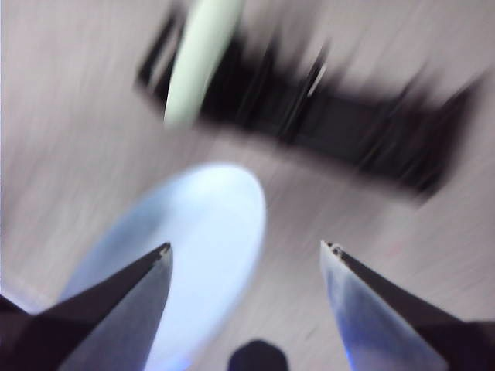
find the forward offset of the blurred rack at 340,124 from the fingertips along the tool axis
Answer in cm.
34.7 centimetres
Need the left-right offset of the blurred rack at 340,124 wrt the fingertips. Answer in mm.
Right 117 millimetres
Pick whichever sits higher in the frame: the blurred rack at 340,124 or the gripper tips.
The blurred rack at 340,124
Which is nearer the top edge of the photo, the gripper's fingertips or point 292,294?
The gripper's fingertips
